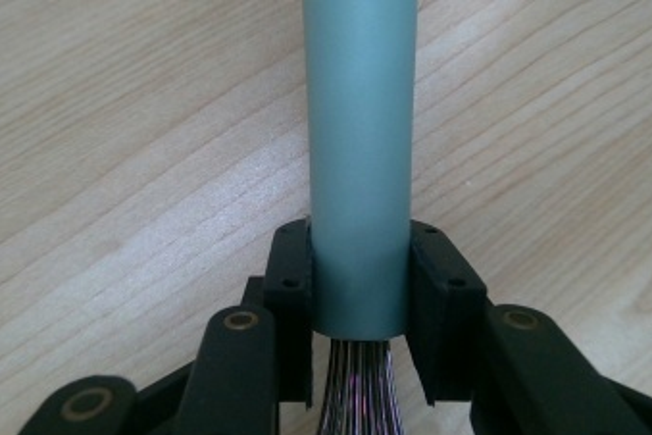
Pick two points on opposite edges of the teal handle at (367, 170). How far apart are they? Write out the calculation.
True span ≈ 2.0 cm
Edge pixels: (312, 170), (410, 170)
Span in the image = 410 - 312 = 98 px
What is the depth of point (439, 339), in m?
0.077
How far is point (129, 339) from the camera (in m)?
0.131
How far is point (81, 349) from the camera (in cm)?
13.1
